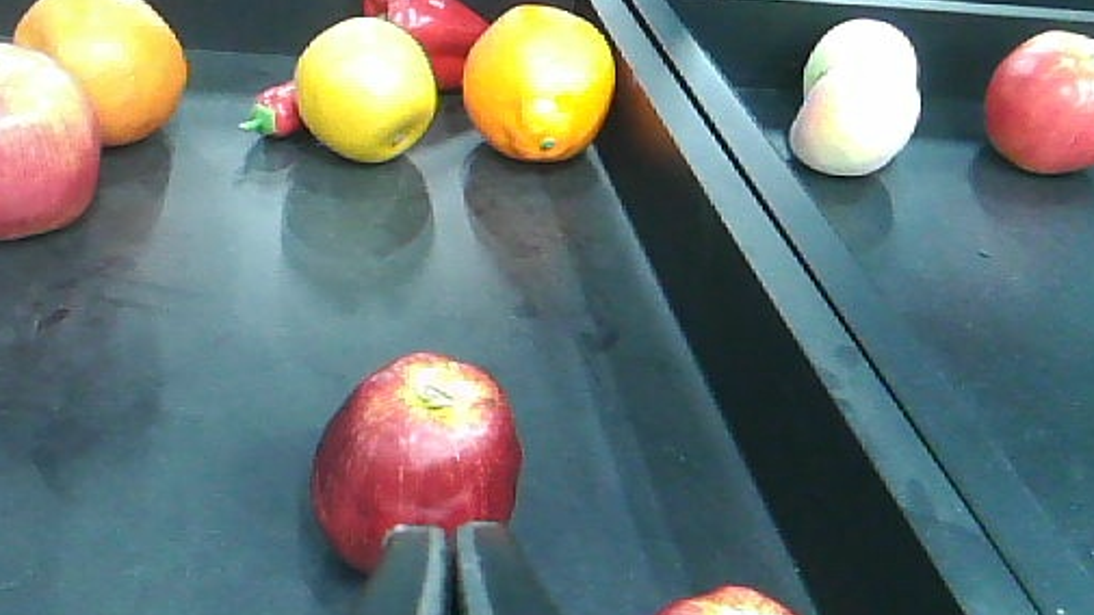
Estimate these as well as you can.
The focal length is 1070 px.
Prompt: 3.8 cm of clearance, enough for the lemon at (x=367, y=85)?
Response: No.

